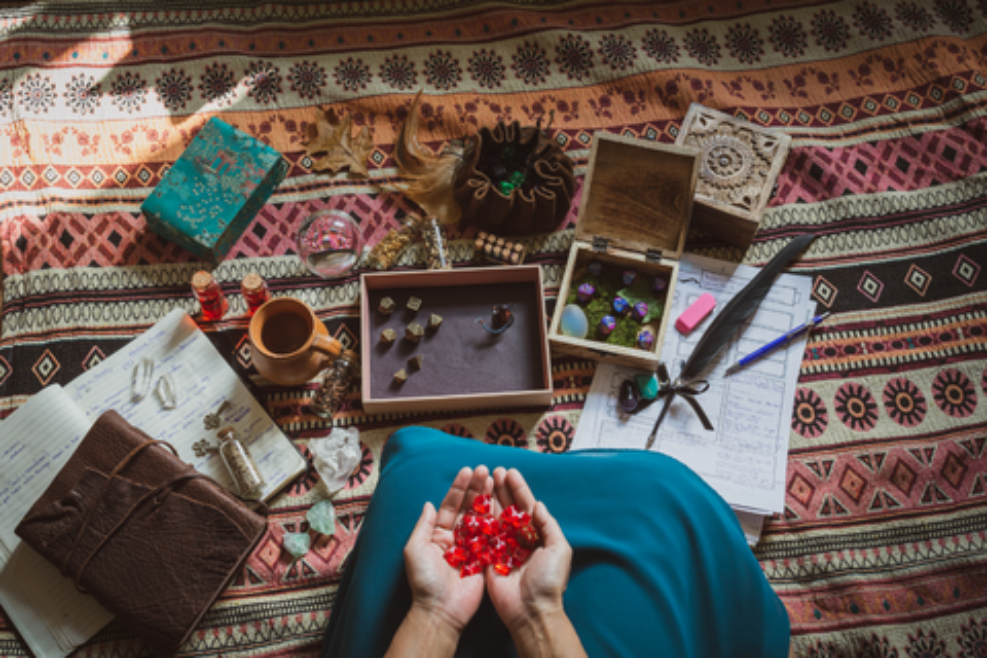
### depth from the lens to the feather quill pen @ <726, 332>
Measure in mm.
835 millimetres.

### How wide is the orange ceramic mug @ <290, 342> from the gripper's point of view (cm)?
8.4 centimetres.

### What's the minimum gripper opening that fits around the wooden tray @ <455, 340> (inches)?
8.1 inches.

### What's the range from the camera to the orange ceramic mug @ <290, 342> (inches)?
31.1 inches.

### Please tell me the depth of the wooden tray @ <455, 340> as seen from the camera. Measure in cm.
83.6 centimetres.

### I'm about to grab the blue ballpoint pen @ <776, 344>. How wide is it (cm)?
0.9 centimetres.

